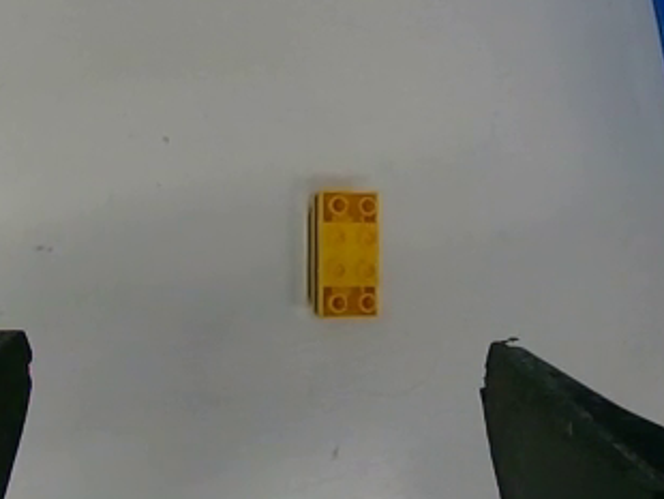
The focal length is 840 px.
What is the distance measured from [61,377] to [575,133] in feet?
1.043

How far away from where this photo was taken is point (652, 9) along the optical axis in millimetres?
527

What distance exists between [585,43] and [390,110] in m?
0.139

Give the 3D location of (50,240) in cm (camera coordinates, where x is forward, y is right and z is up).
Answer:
(37.8, -12.9, 0.4)

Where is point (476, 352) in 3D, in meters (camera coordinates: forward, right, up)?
(0.468, 0.079, -0.057)

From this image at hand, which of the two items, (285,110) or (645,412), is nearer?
(285,110)

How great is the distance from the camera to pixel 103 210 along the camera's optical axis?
38.8 cm

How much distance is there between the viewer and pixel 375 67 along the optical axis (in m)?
0.448

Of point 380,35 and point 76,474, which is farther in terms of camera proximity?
point 380,35

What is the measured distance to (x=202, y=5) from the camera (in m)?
0.411

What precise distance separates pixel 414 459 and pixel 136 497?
149mm

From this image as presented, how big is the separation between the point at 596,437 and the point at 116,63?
0.341 meters

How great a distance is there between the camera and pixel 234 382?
1.348 ft

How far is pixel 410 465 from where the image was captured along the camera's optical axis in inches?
17.68

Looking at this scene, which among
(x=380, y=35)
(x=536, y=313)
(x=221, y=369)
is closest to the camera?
(x=221, y=369)

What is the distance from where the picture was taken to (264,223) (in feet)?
1.377

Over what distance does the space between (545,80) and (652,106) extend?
0.080 m

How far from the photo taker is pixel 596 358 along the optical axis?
0.501 metres

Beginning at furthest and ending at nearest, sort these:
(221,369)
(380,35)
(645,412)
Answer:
(645,412) → (380,35) → (221,369)

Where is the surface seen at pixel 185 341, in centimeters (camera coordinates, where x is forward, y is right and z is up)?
(40.1, -7.1, -4.4)

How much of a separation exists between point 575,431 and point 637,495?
18mm

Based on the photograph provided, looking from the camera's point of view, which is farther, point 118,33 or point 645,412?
point 645,412

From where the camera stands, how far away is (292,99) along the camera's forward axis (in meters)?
0.429
